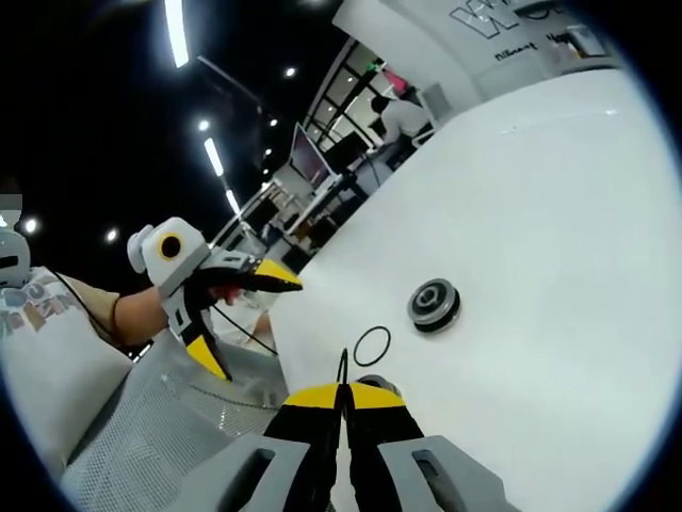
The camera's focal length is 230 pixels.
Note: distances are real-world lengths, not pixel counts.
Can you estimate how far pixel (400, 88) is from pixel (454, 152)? ~1.98 m.
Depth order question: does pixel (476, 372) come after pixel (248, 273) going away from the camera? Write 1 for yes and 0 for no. 0
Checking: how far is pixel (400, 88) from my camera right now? ~1.64 m.
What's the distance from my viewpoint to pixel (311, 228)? ~3.26 m.
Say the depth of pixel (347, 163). ~2.27 m.
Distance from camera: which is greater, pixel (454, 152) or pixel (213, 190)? Pixel (213, 190).
